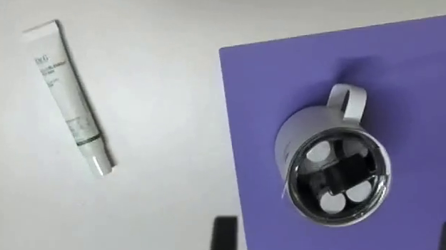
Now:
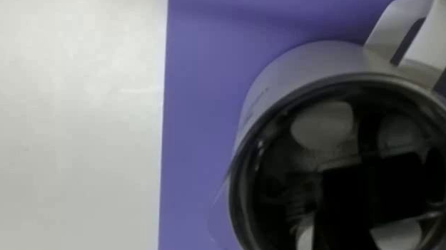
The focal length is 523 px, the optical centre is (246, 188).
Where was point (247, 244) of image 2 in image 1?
[300, 208]
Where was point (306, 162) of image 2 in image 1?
[315, 167]
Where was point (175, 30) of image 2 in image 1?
[232, 120]
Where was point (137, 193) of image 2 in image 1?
[228, 206]
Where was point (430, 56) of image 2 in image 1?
[354, 114]
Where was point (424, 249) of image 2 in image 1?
[372, 193]
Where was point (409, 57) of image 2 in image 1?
[346, 116]
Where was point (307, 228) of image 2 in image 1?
[323, 194]
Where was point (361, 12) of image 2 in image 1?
[321, 90]
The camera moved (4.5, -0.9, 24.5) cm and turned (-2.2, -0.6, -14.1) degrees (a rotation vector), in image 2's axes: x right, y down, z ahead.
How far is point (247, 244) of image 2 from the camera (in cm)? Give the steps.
Match in image 1: (300, 208)
Lens distortion: small
Corrected for the turn = (300, 208) rotated by (2.2, 0.6, 14.1) degrees = (301, 201)
Parallax in x = 301 - 247 = 54 px
Pixels from centre = 301 - 246 = 55 px
Depth = (focal length * move right - pixels from centre * move ahead) / parallax = (523 * 4.5 - 55 * 24.5) / 54 = (2353.5 - 1347.5) / 54 = 1006 / 54 = 18.6 cm
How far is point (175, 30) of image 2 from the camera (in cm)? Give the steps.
Match in image 1: (232, 120)
Lens distortion: small
Corrected for the turn = (232, 120) rotated by (2.2, 0.6, 14.1) degrees = (257, 99)
Parallax in x = 257 - 175 = 82 px
Pixels from centre = 257 - 246 = 11 px
Depth = (focal length * move right - pixels from centre * move ahead) / parallax = (523 * 4.5 - 11 * 24.5) / 82 = (2353.5 - 269.5) / 82 = 2084 / 82 = 25.4 cm
